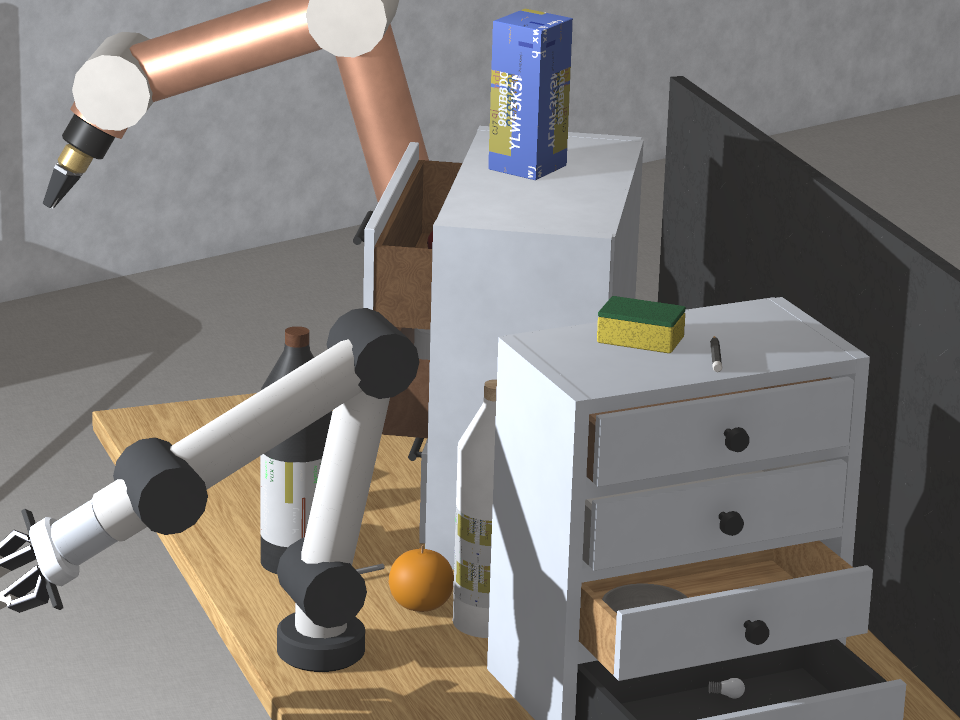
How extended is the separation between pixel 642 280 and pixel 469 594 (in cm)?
318.4

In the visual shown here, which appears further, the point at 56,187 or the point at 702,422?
the point at 56,187

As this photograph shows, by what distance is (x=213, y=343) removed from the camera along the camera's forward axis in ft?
20.82

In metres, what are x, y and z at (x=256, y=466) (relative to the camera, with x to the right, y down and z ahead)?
(-0.300, 0.143, 4.093)

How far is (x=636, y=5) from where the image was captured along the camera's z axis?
7349 millimetres

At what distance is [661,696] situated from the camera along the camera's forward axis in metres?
3.49

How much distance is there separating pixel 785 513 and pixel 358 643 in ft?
1.75

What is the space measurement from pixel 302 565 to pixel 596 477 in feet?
1.41

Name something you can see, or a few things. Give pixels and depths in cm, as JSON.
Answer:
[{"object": "pencil", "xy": [716, 354], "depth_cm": 336.5}, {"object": "box", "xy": [530, 93], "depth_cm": 378.4}]

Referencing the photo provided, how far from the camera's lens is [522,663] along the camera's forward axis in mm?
3480

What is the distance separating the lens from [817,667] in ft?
11.57

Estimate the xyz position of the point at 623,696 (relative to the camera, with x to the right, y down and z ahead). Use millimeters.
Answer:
(163, 382, 3466)

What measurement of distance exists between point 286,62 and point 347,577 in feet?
11.11

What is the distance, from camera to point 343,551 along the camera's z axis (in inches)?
138.97

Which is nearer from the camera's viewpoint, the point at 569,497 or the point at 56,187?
the point at 569,497

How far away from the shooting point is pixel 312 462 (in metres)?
3.74

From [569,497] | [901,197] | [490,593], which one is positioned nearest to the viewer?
[569,497]

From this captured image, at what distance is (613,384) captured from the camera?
330.2cm
